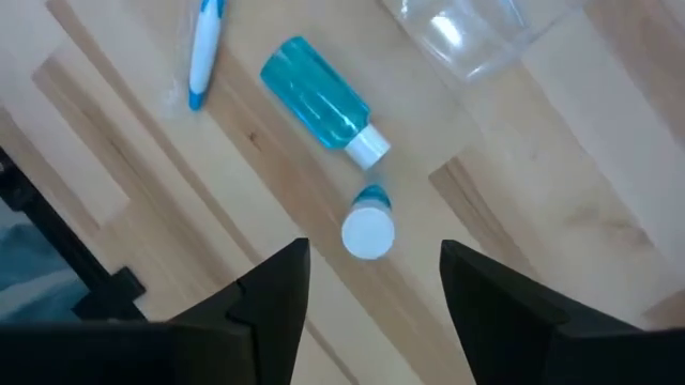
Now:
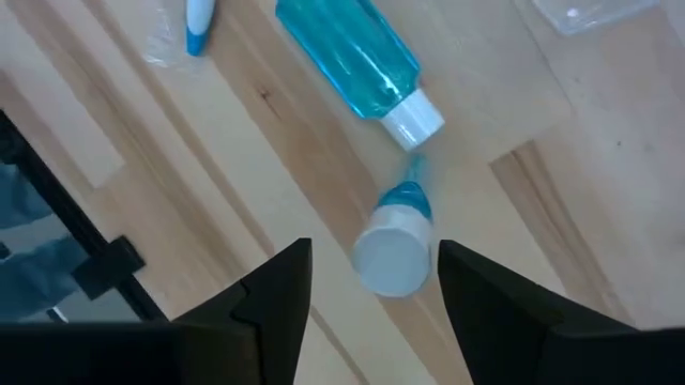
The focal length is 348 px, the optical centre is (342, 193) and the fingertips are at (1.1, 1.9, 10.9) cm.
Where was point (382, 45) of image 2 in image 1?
[342, 96]
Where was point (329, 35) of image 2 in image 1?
[302, 91]
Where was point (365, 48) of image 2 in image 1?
[328, 98]
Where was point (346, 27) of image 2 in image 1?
[314, 84]
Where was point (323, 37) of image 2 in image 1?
[298, 93]
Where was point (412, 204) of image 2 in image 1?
[378, 198]
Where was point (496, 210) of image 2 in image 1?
[437, 211]
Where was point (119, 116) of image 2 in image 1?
[128, 162]
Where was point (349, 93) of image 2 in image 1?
[319, 130]
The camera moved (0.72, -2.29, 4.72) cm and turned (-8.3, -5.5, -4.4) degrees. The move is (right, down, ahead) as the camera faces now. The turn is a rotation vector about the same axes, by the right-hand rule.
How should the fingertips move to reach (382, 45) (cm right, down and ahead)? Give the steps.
Same point in image 1: (342, 96)
Lens distortion: small
Without the rotation = (342, 96) rotated by (8.3, 5.5, 4.4) degrees = (386, 40)
Shift in y = 40 - 45 = -5 px, too small to triangulate
Depth ~ 15.0 cm
Right of the camera = (x - centre x) * depth / focal length = (382 - 342) * 15.0 / 348 = 1.7 cm
Down from the camera = (y - centre y) * depth / focal length = (45 - 193) * 15.0 / 348 = -6.4 cm
Offset = (right, down, depth) - fingertips = (1.7, -6.4, 15.0) - (1.1, 1.9, 10.9) = (0.6, -8.3, 4.1) cm
If I closed now, would that point be between the fingertips? no
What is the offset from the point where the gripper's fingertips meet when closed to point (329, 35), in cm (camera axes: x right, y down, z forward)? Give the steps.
Same point in image 1: (302, 91)
Lens distortion: small
Without the rotation = (302, 91) rotated by (8.3, 5.5, 4.4) degrees = (345, 33)
Shift in x = 345 - 329 = 16 px
Pixels from centre = 345 - 342 = 3 px
Depth = (focal length * move right - pixels from centre * move ahead) / shift = (348 * 0.72 - 3 * 4.72) / 16 = (250.56 - 14.16) / 16 = 236.4 / 16 = 14.8 cm
Right of the camera = (x - centre x) * depth / focal length = (329 - 342) * 14.8 / 348 = -0.6 cm
Down from the camera = (y - centre y) * depth / focal length = (35 - 193) * 14.8 / 348 = -6.7 cm
Offset = (right, down, depth) - fingertips = (-0.6, -6.7, 14.8) - (1.1, 1.9, 10.9) = (-1.7, -8.6, 3.9) cm
If I closed now, would that point be between the fingertips? no
